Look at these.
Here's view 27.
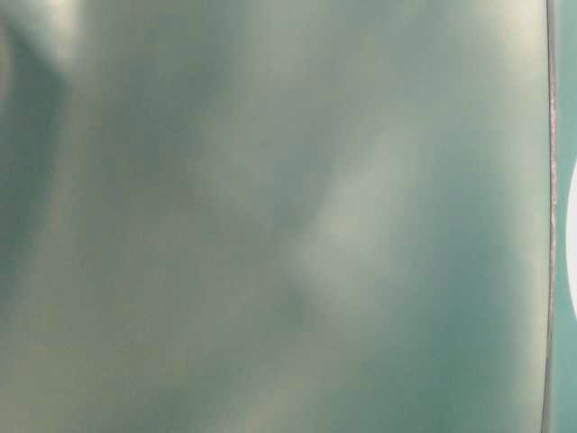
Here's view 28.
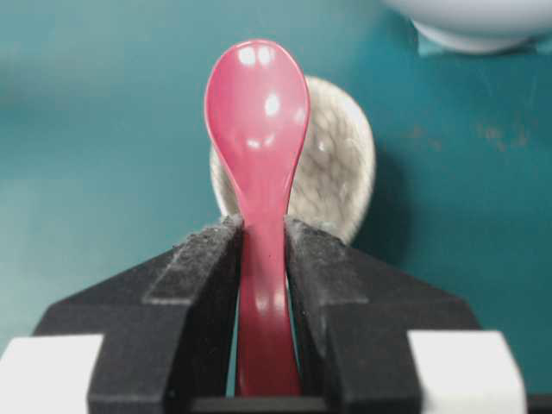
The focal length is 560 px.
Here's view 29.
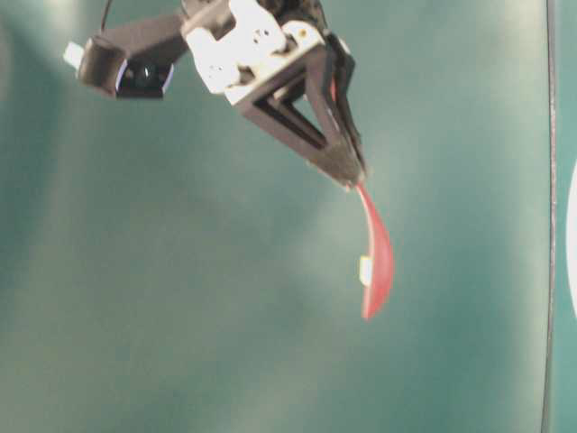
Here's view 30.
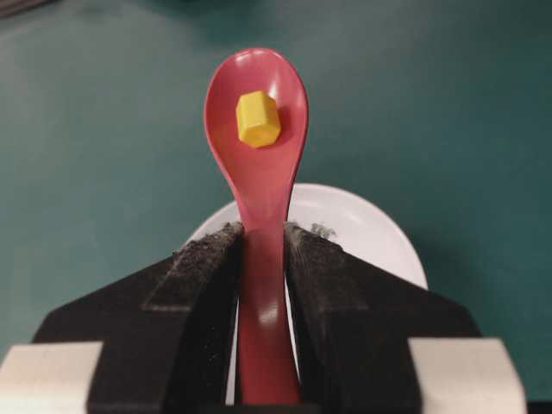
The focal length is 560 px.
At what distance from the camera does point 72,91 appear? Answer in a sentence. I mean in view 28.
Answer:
The depth at point 72,91 is 11.0 in.
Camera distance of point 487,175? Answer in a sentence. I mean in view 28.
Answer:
Point 487,175 sits 8.8 in from the camera.
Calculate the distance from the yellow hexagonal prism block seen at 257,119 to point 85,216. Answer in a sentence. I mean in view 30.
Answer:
Between the yellow hexagonal prism block seen at 257,119 and point 85,216, the distance is 12.3 in.
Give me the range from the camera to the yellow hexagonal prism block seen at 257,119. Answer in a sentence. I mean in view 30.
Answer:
From where the picture was taken, the yellow hexagonal prism block seen at 257,119 is about 6.8 in away.
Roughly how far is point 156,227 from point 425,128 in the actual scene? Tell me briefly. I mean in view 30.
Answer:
Straight-line distance, point 156,227 to point 425,128: 8.5 in.
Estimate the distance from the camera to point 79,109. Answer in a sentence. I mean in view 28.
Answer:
Point 79,109 sits 10.7 in from the camera.
